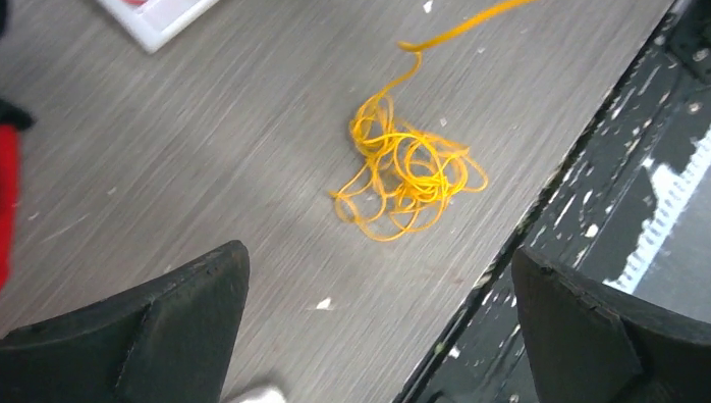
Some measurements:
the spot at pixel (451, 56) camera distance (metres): 0.40
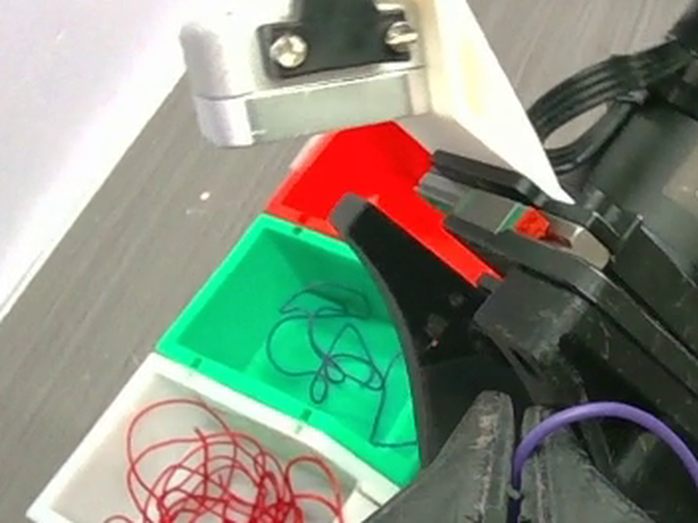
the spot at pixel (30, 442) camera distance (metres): 0.68
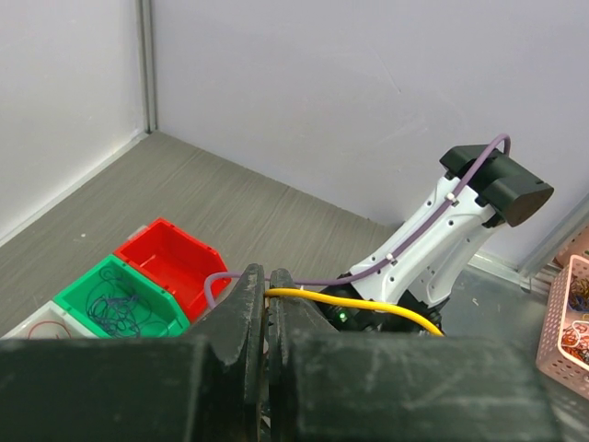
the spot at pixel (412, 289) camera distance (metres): 0.64
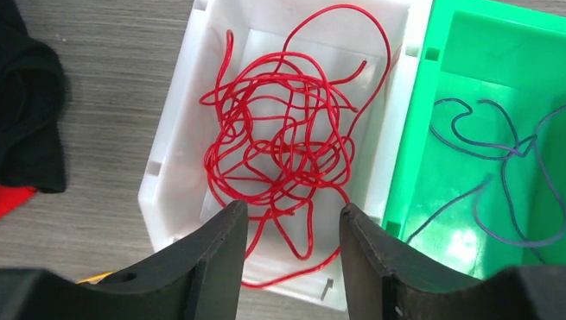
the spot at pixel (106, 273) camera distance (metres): 0.26
